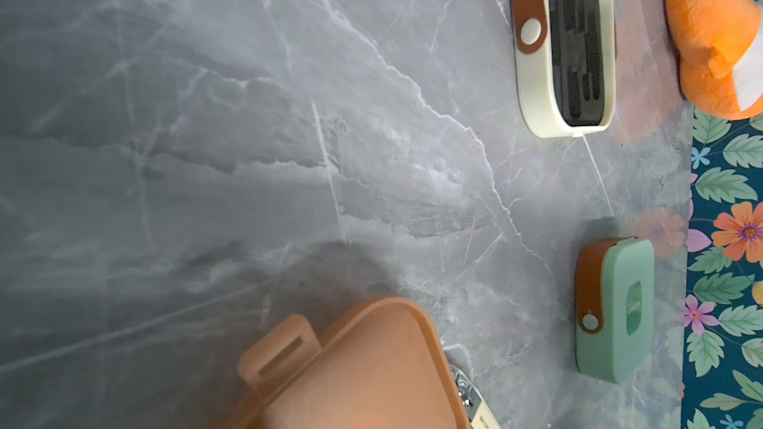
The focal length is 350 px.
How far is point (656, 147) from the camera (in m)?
0.418
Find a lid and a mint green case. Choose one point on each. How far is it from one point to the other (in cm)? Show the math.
Lid: pixel (362, 398), depth: about 13.1 cm
Mint green case: pixel (613, 350), depth: about 27.2 cm
Offset in the image plane: about 17.8 cm
Depth offset = 27.2 - 13.1 = 14.1 cm
Distance = sqrt(offset in the image plane^2 + depth offset^2) = sqrt(17.8^2 + 14.1^2) = 22.7 cm
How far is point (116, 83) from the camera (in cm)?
9.1
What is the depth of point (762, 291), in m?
0.541
